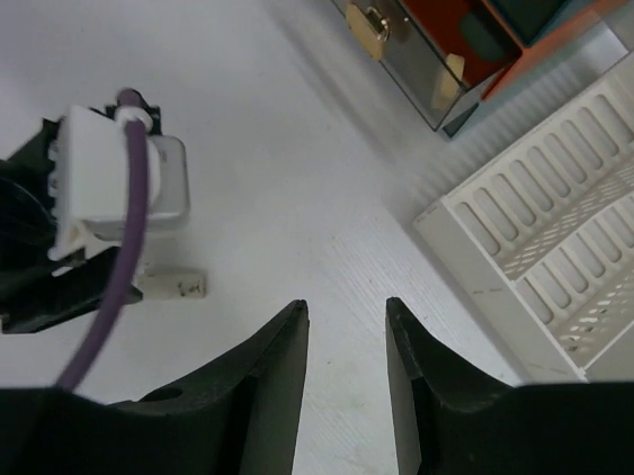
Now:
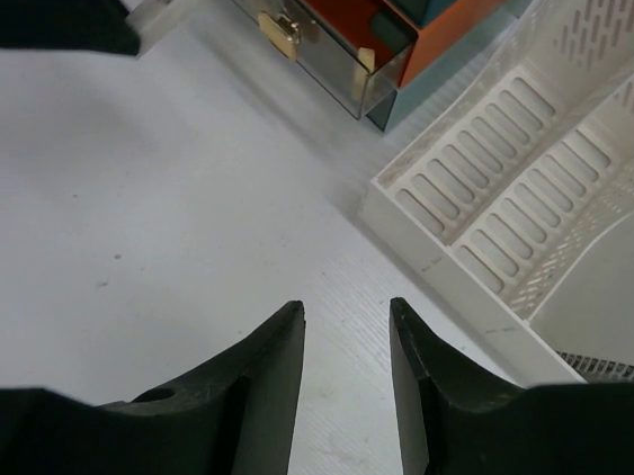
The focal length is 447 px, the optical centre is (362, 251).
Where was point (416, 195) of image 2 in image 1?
[475, 210]
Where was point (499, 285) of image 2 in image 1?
[548, 315]
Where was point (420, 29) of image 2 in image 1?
[526, 48]
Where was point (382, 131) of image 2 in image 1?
[450, 137]
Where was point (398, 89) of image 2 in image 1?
[480, 102]
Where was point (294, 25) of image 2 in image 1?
[384, 21]
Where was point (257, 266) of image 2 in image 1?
[303, 264]
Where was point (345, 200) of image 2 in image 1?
[401, 207]
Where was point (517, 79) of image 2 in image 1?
[599, 97]
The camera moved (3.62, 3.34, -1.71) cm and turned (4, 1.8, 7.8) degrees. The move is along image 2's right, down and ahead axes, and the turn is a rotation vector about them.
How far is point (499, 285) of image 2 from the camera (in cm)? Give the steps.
Match in image 1: (548, 315)
Lens distortion: small
Corrected for the turn = (548, 315) rotated by (-4, -1.8, -7.8) degrees = (543, 321)
Parallax in x = 543 - 499 = 44 px
Pixels from centre = 543 - 362 = 181 px
Depth = (focal length · move right - pixels from centre · move ahead) / parallax = (447 · 3.62 - 181 · (-1.71)) / 44 = (1618.14 - (-309.51)) / 44 = 1927.65 / 44 = 43.8 cm
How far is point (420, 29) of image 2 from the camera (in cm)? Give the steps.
Match in image 1: (526, 48)
Lens distortion: small
Corrected for the turn = (526, 48) rotated by (-4, -1.8, -7.8) degrees = (480, 68)
Parallax in x = 480 - 420 = 60 px
Pixels from centre = 480 - 362 = 118 px
Depth = (focal length · move right - pixels from centre · move ahead) / parallax = (447 · 3.62 - 118 · (-1.71)) / 60 = (1618.14 - (-201.78)) / 60 = 1819.92 / 60 = 30.3 cm
